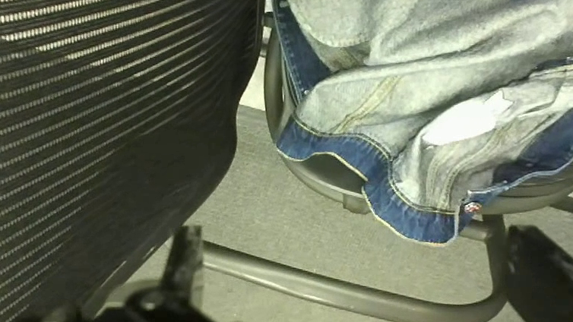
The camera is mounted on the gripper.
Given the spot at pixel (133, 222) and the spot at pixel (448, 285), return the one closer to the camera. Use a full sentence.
Comparing how far the spot at pixel (133, 222) and the spot at pixel (448, 285) are from the camera, the nearer is the spot at pixel (133, 222).
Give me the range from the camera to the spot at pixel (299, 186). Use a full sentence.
The spot at pixel (299, 186) is at a depth of 1.36 metres.
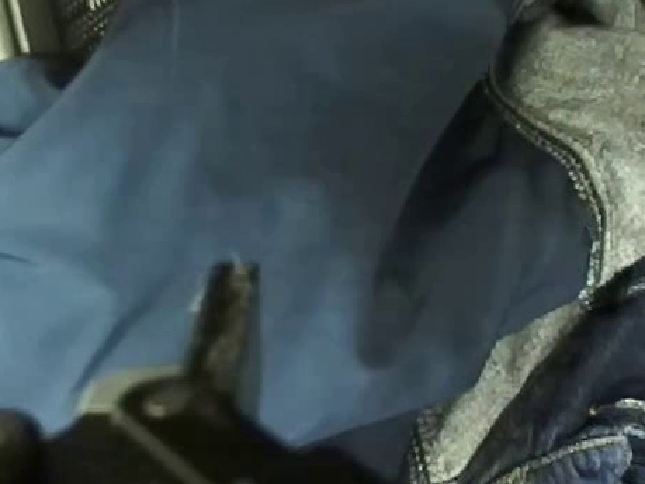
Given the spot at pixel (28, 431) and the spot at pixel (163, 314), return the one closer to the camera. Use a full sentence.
Comparing how far the spot at pixel (28, 431) and the spot at pixel (163, 314) are from the camera, the nearer is the spot at pixel (28, 431).
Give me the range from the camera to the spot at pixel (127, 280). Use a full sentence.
The spot at pixel (127, 280) is at a depth of 0.28 metres.
